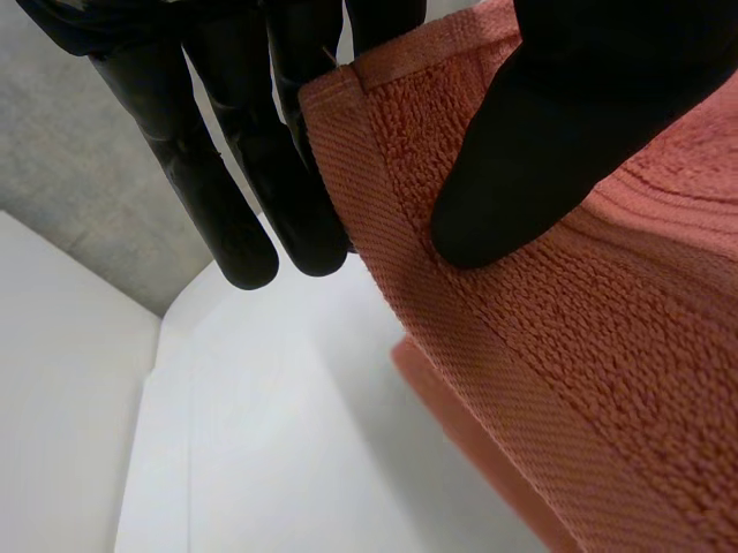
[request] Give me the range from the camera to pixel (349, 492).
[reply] 0.201 meters
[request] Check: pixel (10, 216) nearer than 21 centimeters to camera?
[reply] no
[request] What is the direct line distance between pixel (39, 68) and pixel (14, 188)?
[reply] 0.139 meters
